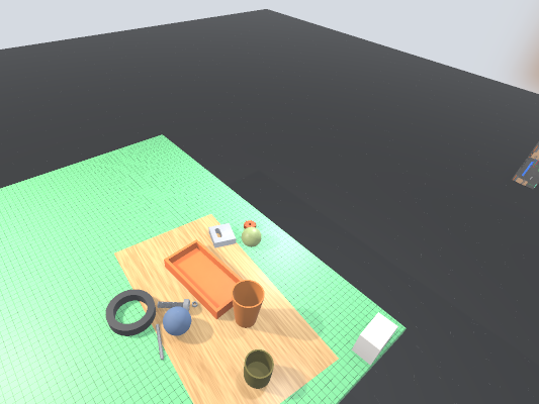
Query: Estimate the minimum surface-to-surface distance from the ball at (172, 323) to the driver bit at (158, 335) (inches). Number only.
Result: 0.7
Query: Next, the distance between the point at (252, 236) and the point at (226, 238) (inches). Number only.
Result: 3.1
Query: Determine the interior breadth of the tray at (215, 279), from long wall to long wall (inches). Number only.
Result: 3.7
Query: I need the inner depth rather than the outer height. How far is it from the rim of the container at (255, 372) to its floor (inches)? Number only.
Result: 1.9
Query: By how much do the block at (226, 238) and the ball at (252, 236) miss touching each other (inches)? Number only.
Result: 0.6
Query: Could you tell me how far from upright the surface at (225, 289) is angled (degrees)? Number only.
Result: 90
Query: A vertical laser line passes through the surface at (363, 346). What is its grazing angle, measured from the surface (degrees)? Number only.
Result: 0
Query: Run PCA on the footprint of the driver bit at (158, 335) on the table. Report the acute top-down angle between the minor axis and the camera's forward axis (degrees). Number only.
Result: 70
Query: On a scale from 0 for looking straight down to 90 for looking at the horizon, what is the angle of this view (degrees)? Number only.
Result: 50
